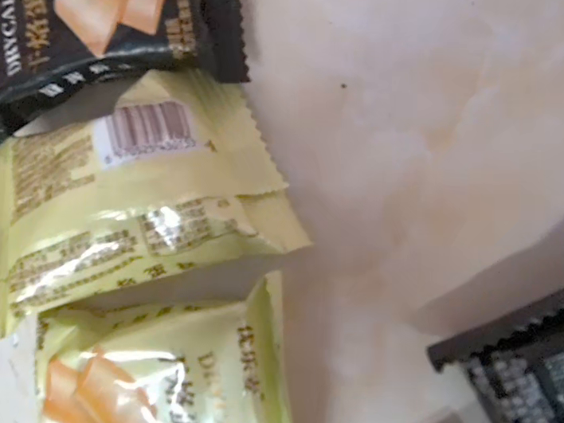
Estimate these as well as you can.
The pale yellow-green packet at pixel (x=169, y=406) and point (x=557, y=419) are 82 millimetres apart.
The pale yellow-green packet at pixel (x=169, y=406) is at a depth of 131 millimetres.
The distance from the camera to point (x=321, y=314) is 140 millimetres.
Measured in 3D, the distance from point (x=321, y=314) to point (x=146, y=215) is 51 millimetres.
The distance from the camera to point (x=394, y=196) is 136 millimetres.
From where the picture was taken, point (x=146, y=215) is about 119 millimetres away.
Relative to the camera, point (x=283, y=189) sits at a depth of 136 millimetres.
